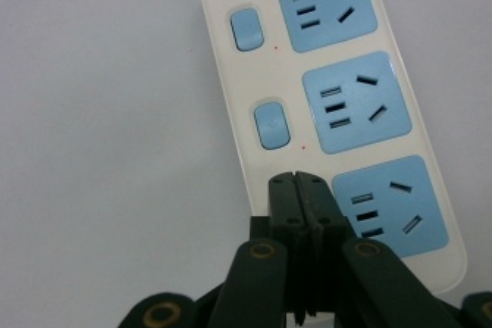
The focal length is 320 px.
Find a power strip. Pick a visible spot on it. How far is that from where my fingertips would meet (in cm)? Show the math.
Where the fingertips would meet: at (296, 197), depth ≈ 11.4 cm
Power strip: at (326, 118), depth ≈ 12.2 cm
Ahead = object depth − fingertip depth = 12.2 − 11.4 = 0.8 cm
Right of the fingertips ≈ 1.3 cm
Down from the fingertips ≈ -3.0 cm
Straight-line distance = √(ahead² + right² + down²) = √(0.8² + 1.3² + (-3.0)²) = 3.4 cm
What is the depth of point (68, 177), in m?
0.164
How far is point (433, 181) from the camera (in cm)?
11.4
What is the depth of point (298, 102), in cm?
12.4
